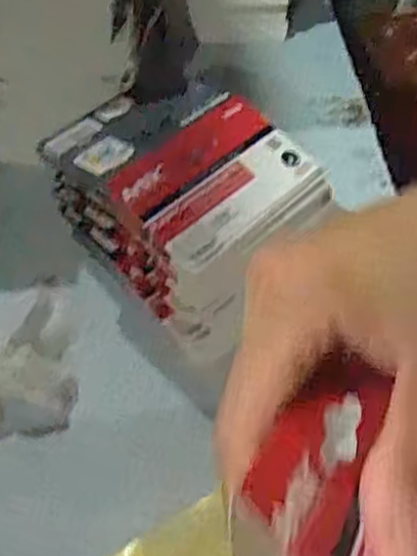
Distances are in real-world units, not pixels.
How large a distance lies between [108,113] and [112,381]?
150 mm

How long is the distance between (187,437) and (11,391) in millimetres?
94

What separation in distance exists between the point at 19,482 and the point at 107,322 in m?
0.097

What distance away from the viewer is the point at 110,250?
1.348 feet

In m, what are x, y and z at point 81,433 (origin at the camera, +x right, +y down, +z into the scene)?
(-0.067, 0.080, 0.390)

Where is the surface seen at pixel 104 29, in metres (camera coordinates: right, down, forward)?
(-0.065, -0.157, 0.441)

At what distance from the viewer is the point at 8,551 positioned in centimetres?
35.7

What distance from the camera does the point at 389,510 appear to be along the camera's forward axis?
0.609 ft

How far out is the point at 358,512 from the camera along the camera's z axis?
0.620ft

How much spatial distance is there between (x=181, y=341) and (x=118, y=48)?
19.1cm

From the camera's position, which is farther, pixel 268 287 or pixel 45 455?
pixel 45 455

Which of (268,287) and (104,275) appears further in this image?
(104,275)

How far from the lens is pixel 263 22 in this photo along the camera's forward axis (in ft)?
1.908

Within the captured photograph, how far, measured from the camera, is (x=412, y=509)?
18.6 centimetres

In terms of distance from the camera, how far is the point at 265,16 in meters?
0.578

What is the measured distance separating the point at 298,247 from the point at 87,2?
0.298 meters

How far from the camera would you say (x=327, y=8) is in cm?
59.9

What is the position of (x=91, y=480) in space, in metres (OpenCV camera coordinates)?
(-0.059, 0.101, 0.380)

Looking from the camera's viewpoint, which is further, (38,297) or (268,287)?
(38,297)

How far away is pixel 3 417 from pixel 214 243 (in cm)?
14.5

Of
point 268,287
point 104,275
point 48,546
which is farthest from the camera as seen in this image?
point 104,275

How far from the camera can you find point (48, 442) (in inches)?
15.22

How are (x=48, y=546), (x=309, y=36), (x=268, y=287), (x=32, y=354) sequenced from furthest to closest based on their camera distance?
(x=309, y=36) → (x=32, y=354) → (x=48, y=546) → (x=268, y=287)
